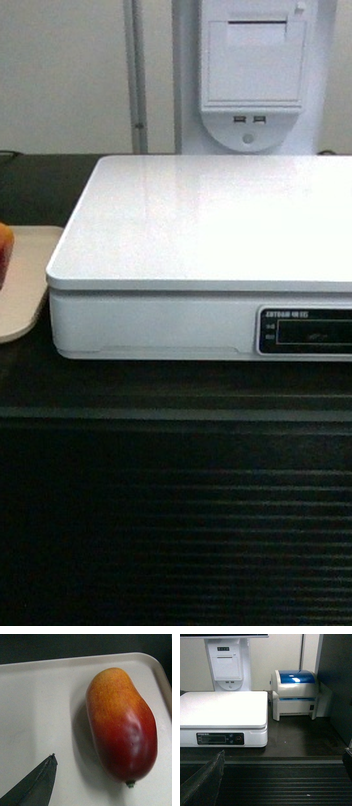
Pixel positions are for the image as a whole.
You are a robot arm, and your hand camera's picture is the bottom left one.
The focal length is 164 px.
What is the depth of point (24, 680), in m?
0.206
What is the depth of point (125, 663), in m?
0.221
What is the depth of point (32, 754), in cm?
16.8
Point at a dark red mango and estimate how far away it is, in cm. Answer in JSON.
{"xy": [121, 724], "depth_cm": 12.5}
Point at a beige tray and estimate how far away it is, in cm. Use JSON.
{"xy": [23, 713], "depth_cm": 18.7}
